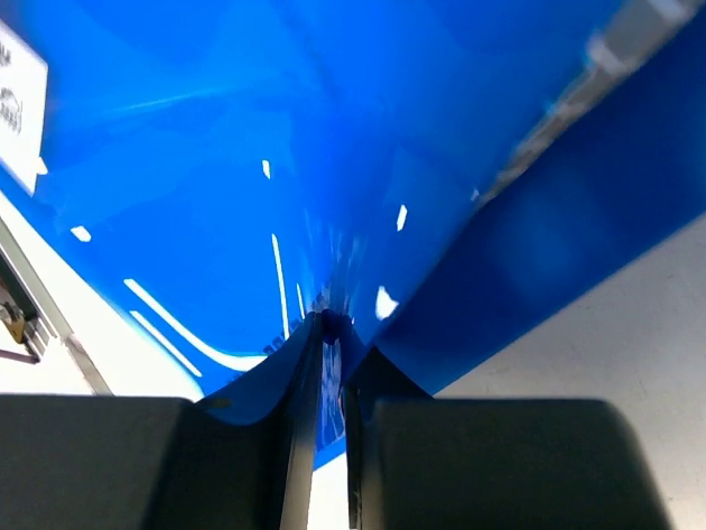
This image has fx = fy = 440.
Tell me whether the spot at pixel (368, 109) is closer to the camera than the spot at pixel (674, 382). Format: JSON
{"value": false}
Can you measure the spot at pixel (266, 309) to the spot at pixel (225, 353)? (in mm) Roughly is fine. Format: JSON
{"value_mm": 44}
The spot at pixel (681, 263) is it farther from camera than the spot at pixel (266, 309)? Format: JSON
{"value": false}
The spot at pixel (618, 170) to the spot at pixel (681, 263), how far? (in mm) Roughly is fine. Format: JSON
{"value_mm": 22}
The spot at pixel (165, 280) is how far from the camera? (in mm) Roughly is fine. Format: JSON
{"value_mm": 201}
How far does the camera sit from the spot at pixel (618, 170)? (in mm) Roughly is fine. Format: JSON
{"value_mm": 87}
Depth estimate for the spot at pixel (225, 353), please. (in mm) Roughly is fine. Format: JSON
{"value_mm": 197}
